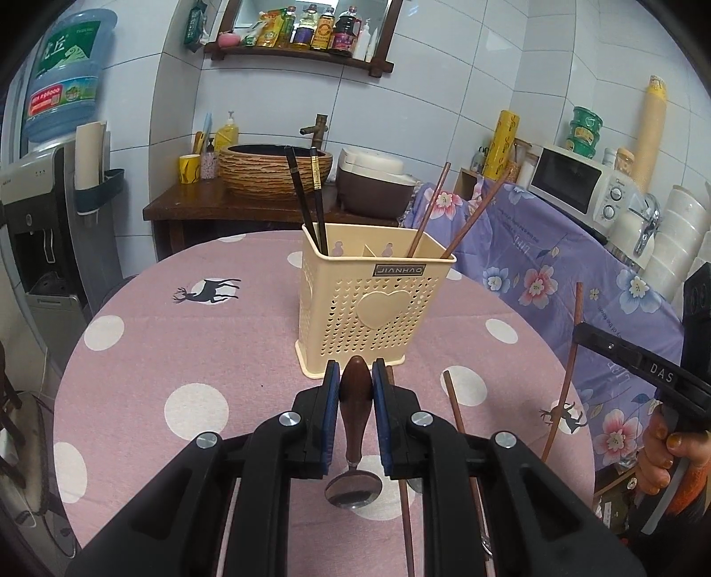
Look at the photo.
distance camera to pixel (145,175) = 22.6 inches
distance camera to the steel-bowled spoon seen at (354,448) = 4.9 inches
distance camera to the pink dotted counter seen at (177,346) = 10.9 inches
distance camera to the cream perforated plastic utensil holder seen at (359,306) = 9.7 inches
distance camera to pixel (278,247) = 20.7 inches
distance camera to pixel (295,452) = 2.6 inches
